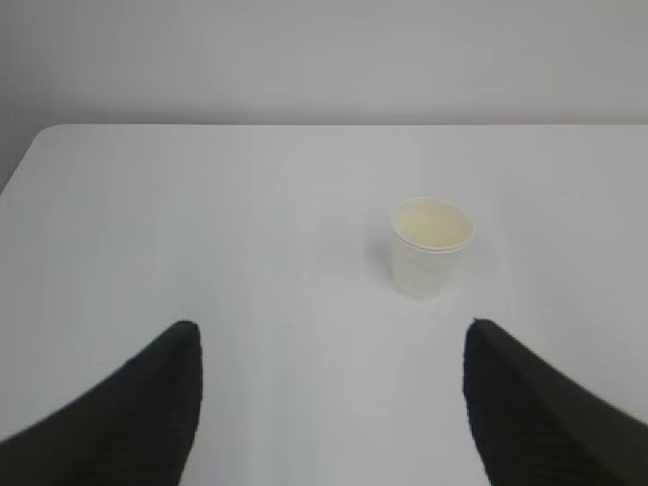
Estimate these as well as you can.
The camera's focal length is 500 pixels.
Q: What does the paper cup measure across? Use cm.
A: 6.8
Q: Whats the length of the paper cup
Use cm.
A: 9.8
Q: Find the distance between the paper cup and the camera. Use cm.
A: 50.2
